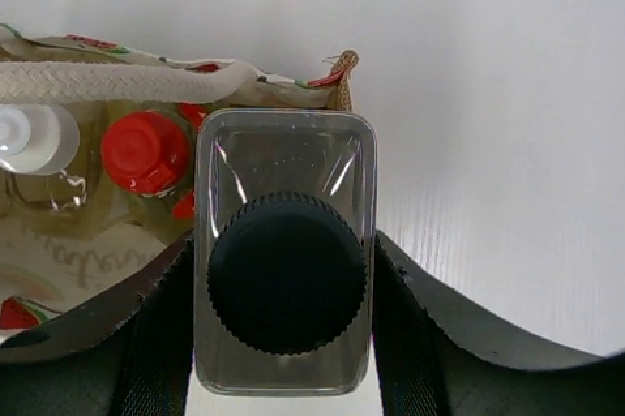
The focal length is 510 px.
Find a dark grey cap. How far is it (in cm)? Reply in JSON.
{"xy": [287, 274], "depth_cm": 11.0}
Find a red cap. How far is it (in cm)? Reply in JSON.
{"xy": [146, 153], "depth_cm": 17.0}
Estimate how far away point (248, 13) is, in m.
0.379
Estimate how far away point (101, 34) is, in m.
0.377
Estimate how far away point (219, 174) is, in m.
0.128
